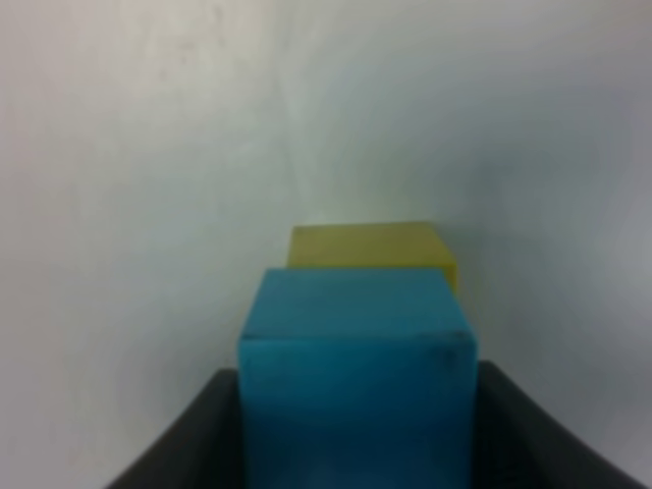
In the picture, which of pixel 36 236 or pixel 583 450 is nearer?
pixel 583 450

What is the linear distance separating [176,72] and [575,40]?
10.7 cm

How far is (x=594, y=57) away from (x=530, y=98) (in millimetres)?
20

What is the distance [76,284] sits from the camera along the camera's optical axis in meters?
0.177

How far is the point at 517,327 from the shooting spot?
0.184 metres

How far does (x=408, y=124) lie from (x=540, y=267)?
0.057 m

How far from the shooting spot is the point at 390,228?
0.173 metres

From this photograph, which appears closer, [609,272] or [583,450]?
[583,450]

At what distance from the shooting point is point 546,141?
17.2 centimetres

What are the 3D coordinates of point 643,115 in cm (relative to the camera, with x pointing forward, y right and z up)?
(17.2, 8.8, 3.7)

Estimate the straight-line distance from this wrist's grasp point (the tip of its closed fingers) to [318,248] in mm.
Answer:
51

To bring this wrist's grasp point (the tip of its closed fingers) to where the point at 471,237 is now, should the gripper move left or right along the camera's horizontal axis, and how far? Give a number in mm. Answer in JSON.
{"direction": "right", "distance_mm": 38}

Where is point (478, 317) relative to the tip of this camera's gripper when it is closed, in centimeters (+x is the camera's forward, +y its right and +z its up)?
(6.4, 4.1, 1.0)

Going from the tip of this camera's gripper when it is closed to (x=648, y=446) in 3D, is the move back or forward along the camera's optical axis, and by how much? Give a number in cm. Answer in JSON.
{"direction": "back", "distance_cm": 2.8}

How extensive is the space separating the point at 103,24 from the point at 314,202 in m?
0.072

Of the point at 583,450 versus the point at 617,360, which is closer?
the point at 583,450

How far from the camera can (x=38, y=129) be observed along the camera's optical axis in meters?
0.167

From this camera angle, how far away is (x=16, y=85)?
16.5cm

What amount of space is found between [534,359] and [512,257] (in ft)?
0.107

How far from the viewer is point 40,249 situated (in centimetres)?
17.4

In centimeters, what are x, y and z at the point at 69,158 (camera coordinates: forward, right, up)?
(16.9, -6.9, 2.5)

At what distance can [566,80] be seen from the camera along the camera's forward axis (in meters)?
0.169

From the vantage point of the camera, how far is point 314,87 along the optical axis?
16.7cm

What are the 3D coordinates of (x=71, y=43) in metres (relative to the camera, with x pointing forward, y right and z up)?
(0.162, -0.066, 0.054)

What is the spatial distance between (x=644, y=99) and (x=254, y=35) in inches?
4.25
